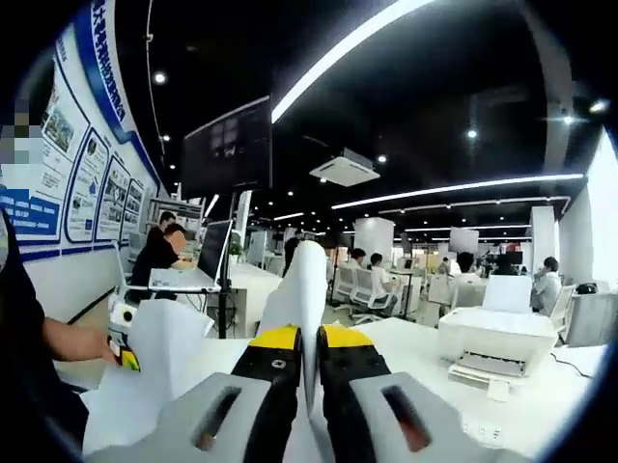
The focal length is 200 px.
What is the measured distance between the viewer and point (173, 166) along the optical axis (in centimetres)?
392.2

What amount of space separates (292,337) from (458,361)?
2.150ft

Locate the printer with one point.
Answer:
[492, 338]

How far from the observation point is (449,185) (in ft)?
10.867

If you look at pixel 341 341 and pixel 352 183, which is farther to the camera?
pixel 352 183

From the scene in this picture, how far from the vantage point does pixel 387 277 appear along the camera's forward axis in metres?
3.071

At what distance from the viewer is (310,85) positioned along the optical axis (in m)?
1.539

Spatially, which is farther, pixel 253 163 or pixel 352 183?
pixel 352 183

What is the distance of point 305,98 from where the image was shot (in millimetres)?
2157

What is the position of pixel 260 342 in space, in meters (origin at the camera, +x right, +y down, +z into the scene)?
(-0.025, 0.054, 0.088)

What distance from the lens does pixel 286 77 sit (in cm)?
179.2

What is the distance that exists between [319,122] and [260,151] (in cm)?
239.0

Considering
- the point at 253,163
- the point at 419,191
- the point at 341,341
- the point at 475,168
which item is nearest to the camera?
the point at 341,341

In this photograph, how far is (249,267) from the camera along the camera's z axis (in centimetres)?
278.2

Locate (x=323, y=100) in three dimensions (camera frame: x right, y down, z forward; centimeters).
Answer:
(16.4, -168.7, 216.1)

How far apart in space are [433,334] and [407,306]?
9.725 feet

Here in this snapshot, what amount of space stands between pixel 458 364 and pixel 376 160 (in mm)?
3490

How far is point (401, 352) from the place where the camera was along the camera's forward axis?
55.7cm
